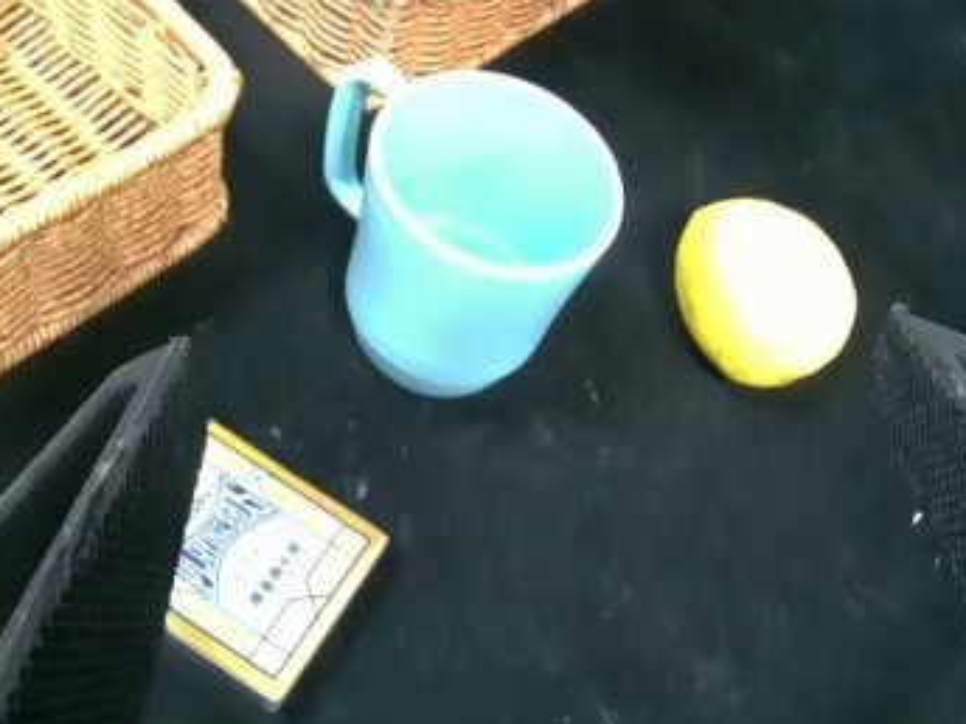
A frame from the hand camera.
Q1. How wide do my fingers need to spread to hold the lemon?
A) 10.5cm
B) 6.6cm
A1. B

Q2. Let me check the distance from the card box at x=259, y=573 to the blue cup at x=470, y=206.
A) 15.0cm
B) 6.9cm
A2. A

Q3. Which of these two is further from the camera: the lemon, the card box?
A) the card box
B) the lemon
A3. B

